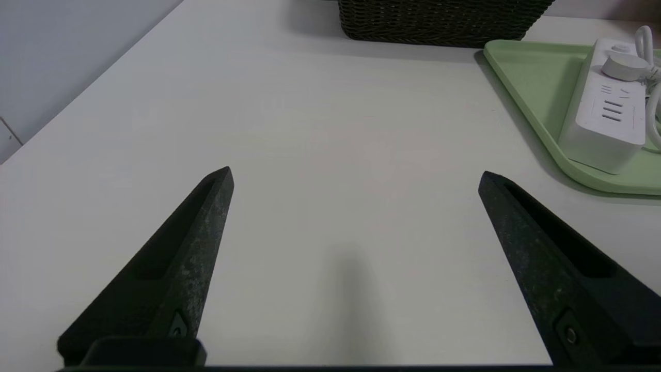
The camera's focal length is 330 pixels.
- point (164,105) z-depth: 30.7 centimetres
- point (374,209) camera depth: 22.8 centimetres
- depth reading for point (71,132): 27.4 centimetres
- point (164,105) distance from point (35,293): 18.7 centimetres
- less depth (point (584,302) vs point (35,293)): point (584,302)
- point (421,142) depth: 28.3 centimetres
